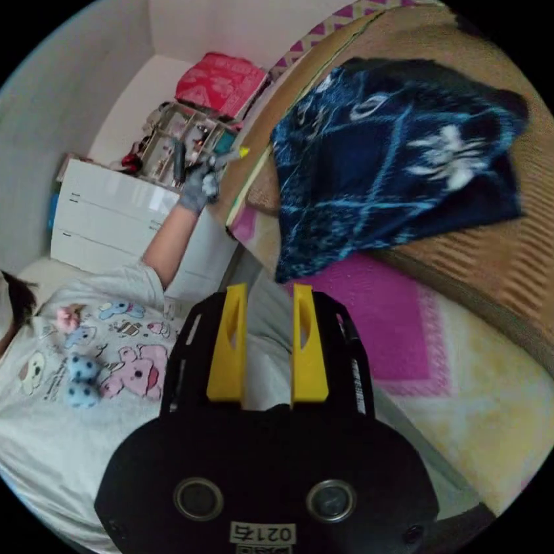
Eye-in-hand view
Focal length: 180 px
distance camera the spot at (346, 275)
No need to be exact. The camera is 8 inches from the spot at (346, 275).
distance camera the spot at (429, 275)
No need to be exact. The camera is 5 inches from the spot at (429, 275).
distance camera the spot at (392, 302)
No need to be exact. The camera is 6 inches from the spot at (392, 302).
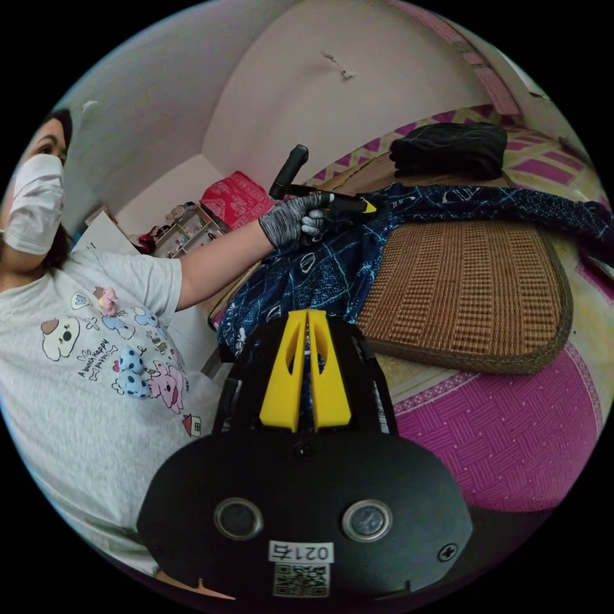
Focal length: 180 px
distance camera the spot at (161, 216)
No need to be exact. The camera is 82 inches from the spot at (161, 216).
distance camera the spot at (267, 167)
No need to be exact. The camera is 83 inches from the spot at (267, 167).
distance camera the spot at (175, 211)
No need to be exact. The camera is 84 inches from the spot at (175, 211).
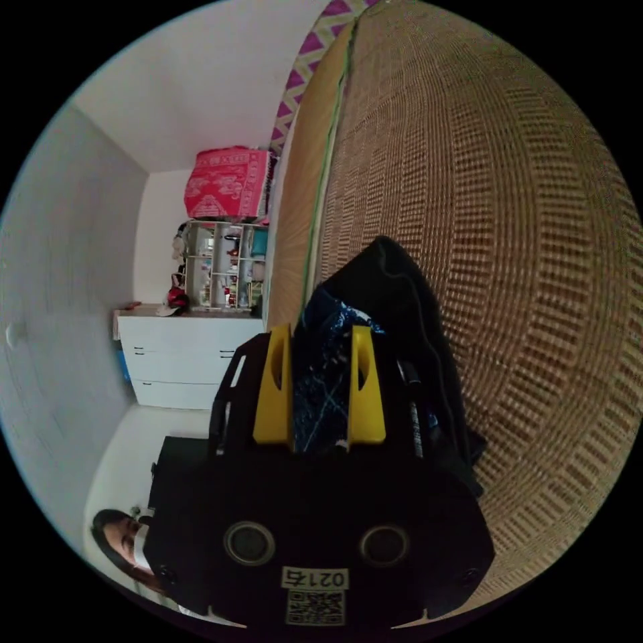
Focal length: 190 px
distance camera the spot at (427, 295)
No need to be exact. The camera is 5 inches from the spot at (427, 295).
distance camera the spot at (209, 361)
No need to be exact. The camera is 80 inches from the spot at (209, 361).
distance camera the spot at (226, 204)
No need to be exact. The camera is 67 inches from the spot at (226, 204).
